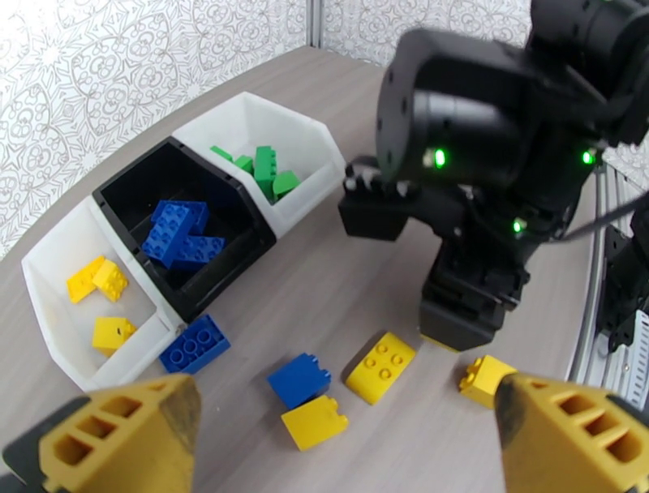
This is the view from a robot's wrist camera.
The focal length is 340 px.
Is the gripper currently to the right of the green-stocked white plastic bin at <318, 162>, so that it must move left?
[1] Yes
[2] No
Answer: 1
Determine the axial distance between the fingertips and the green-stocked white plastic bin at <318, 162>.
[1] 6.4 inches
[2] 13.1 inches
[3] 9.1 inches
[4] 4.4 inches
Answer: 2
